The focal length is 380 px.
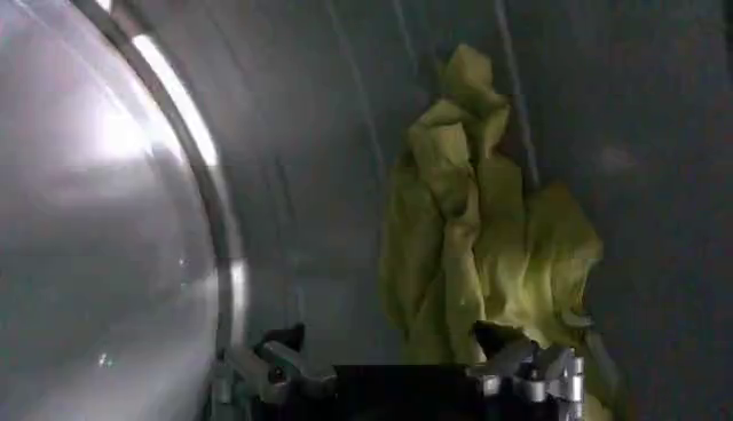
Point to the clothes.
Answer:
(487, 247)

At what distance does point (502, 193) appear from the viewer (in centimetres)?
21.5

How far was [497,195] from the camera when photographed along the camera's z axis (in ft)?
0.71

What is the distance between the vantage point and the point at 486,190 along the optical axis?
0.21 m
